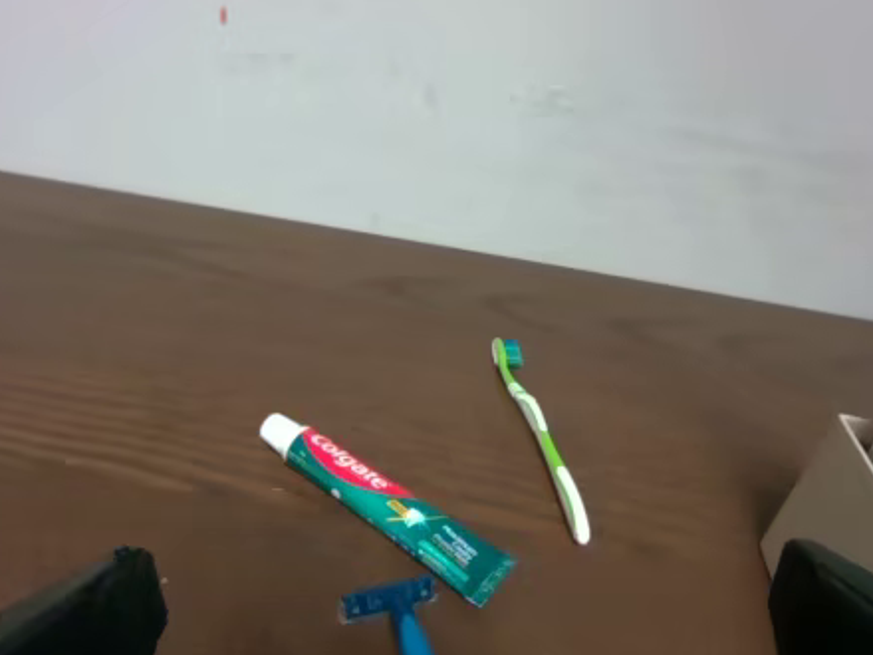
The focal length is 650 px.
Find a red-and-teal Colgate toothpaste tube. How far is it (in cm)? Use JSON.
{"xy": [471, 564], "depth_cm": 29.2}
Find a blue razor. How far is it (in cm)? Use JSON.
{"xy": [391, 598], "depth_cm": 28.0}
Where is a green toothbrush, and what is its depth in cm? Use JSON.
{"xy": [506, 350], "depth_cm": 45.3}
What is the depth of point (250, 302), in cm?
47.5
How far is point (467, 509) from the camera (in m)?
0.34
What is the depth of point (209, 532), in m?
0.30
